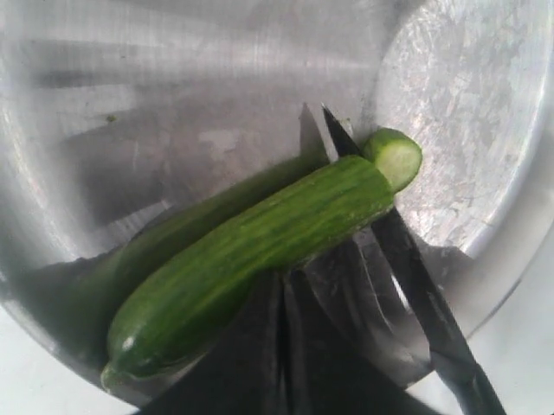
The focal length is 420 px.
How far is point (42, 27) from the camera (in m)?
0.102
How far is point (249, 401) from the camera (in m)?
0.061
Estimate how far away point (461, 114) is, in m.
0.178
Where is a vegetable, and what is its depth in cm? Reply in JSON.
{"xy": [259, 255], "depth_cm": 11.1}
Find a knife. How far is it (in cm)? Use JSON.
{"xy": [407, 258], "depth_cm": 15.3}
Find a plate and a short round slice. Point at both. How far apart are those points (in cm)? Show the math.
Plate: pixel (467, 104), depth ~ 17.9 cm
Short round slice: pixel (394, 156), depth ~ 14.7 cm
Difference in the image plane ~ 4.6 cm
Depth difference = 17.9 - 14.7 = 3.2 cm
Total distance = sqrt(difference in the image plane**2 + depth difference**2) = sqrt(4.6**2 + 3.2**2) = 5.6 cm
